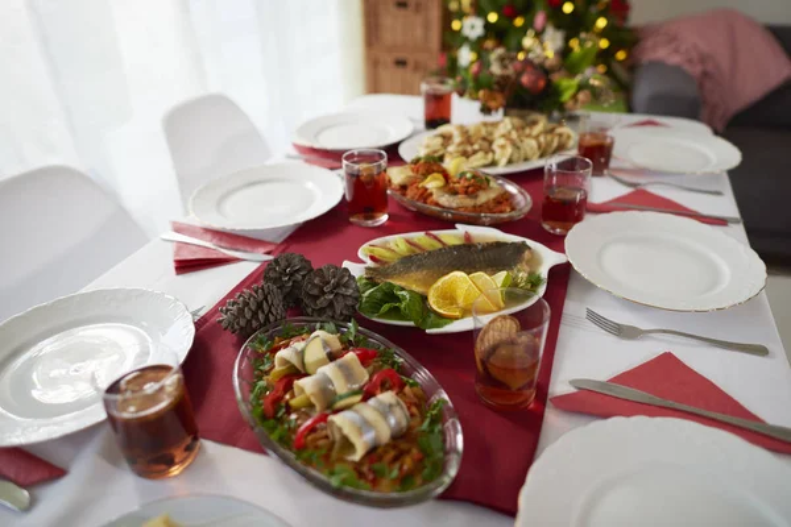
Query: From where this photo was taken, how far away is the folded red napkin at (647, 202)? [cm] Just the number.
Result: 112.9
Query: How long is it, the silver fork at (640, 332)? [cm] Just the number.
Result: 20.2
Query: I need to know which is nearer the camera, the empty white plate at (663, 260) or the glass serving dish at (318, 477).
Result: glass serving dish
